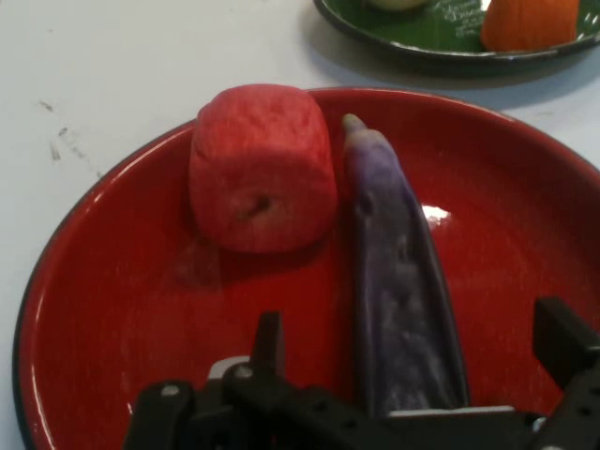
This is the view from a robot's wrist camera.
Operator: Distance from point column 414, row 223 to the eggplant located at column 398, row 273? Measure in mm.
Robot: Around 26 mm.
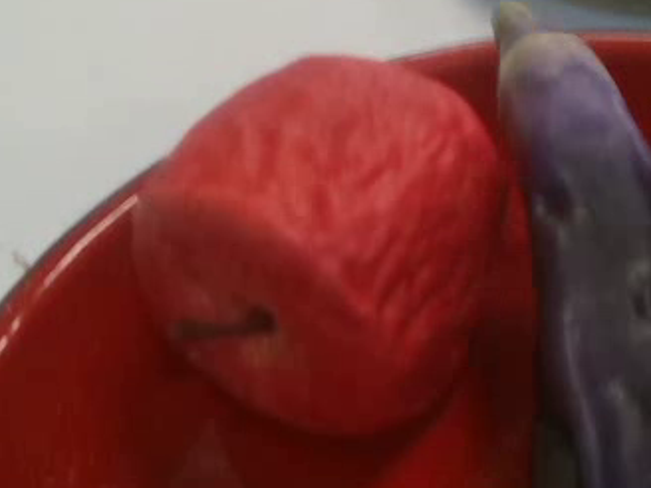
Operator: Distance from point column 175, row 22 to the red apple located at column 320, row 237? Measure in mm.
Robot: Around 195 mm.
